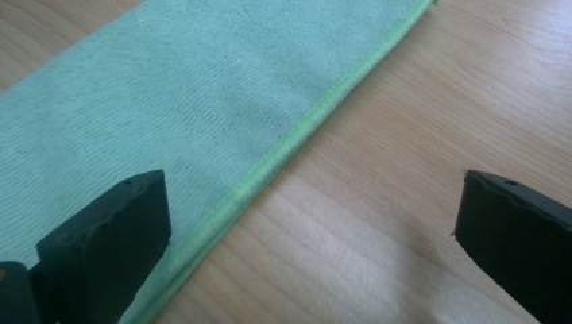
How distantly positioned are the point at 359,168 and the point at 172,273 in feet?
0.269

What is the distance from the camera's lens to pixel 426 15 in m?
0.169

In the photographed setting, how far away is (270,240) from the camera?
11.2cm

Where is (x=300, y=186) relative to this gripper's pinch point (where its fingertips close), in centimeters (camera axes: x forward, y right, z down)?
(0.9, -0.3, 0.4)

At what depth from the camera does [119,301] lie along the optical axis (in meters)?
0.064

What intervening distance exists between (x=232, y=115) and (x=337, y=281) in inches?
2.96

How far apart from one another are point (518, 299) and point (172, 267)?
0.094 meters

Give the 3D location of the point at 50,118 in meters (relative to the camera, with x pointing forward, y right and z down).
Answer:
(0.121, -0.098, -0.018)

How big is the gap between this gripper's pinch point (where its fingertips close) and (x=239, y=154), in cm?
2.8

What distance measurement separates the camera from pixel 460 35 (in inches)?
6.32

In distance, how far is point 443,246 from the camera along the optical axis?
10.9cm

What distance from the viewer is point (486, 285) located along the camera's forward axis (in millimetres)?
103

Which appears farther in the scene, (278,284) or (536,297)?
(278,284)

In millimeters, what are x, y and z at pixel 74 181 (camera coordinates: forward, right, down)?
(101, -73, 7)

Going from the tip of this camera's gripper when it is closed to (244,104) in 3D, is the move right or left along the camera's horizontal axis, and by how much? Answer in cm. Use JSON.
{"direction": "left", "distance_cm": 2.6}

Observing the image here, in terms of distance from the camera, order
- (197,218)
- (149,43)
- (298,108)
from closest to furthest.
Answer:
(197,218) < (298,108) < (149,43)

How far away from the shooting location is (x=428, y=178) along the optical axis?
12.2cm

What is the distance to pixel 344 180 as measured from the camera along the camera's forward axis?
122 mm

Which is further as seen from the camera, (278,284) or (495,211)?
(278,284)

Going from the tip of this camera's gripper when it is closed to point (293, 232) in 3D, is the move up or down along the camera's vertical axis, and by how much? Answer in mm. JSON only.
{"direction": "down", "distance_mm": 21}

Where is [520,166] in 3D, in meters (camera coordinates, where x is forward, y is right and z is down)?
(0.123, 0.099, 0.002)

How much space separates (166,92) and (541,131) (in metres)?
0.168

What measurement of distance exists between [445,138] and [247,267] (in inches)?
3.99

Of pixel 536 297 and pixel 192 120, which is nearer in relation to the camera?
pixel 536 297

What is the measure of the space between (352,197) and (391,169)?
0.072 feet

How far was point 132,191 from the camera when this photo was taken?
2.86 inches

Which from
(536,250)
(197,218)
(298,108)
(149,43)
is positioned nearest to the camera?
(536,250)
